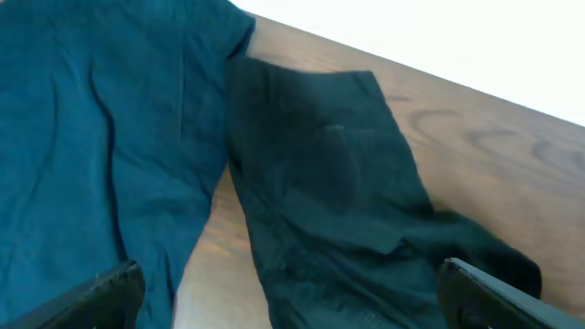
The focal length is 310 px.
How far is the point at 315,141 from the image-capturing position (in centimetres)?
39.9

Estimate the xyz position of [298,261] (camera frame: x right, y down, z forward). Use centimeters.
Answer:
(0.6, 11.0, 35.2)

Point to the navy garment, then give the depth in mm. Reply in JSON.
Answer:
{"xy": [70, 138], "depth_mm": 276}

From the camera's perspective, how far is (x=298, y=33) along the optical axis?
476 mm

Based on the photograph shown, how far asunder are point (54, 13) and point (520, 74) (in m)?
0.625

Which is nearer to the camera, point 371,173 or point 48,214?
point 48,214

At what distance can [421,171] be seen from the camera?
0.449m

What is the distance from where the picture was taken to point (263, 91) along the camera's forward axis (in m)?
0.395

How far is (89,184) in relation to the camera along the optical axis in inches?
10.84

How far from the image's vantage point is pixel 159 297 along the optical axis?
28.8 centimetres

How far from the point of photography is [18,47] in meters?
0.272

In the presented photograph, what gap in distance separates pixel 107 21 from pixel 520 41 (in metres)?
0.527

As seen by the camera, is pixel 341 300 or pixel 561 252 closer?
pixel 341 300

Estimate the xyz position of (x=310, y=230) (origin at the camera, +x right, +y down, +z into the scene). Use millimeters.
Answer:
(21, 77, 359)

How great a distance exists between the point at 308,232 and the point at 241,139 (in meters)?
0.134

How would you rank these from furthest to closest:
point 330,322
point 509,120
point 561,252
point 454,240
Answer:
point 509,120
point 561,252
point 454,240
point 330,322

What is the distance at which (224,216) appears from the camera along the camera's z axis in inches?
13.90

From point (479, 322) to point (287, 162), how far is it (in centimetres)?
31.3
